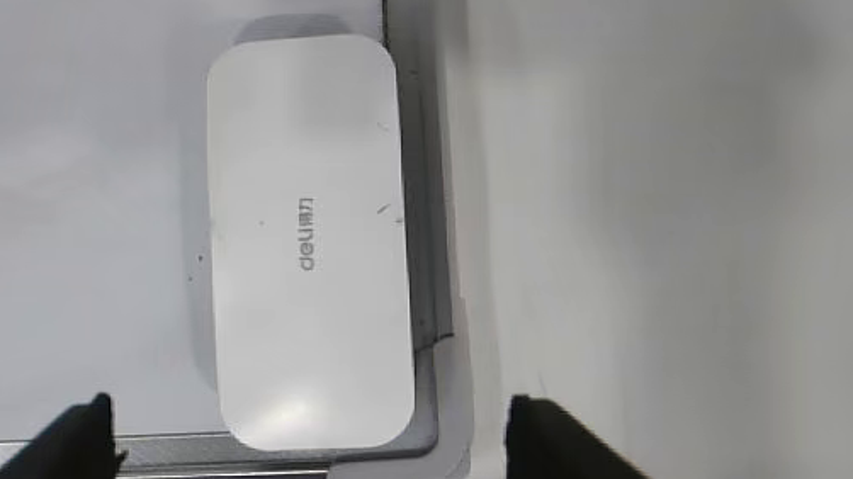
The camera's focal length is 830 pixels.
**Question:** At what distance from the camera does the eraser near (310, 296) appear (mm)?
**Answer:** 264

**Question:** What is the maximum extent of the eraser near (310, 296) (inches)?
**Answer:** 5.4

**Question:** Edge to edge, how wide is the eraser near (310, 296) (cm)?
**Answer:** 6.2

